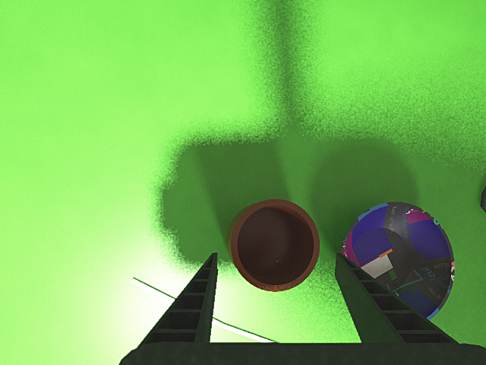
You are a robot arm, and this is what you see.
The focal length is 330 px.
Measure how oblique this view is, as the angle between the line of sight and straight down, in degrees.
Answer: 11°
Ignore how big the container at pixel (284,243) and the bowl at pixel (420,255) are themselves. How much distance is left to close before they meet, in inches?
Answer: 0.8 inches
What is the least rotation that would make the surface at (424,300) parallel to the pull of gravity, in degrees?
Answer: 37°
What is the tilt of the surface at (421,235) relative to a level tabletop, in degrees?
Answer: 50°
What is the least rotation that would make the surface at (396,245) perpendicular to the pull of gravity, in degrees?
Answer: 0°
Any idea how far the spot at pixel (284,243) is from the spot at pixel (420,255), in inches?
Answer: 4.2 inches
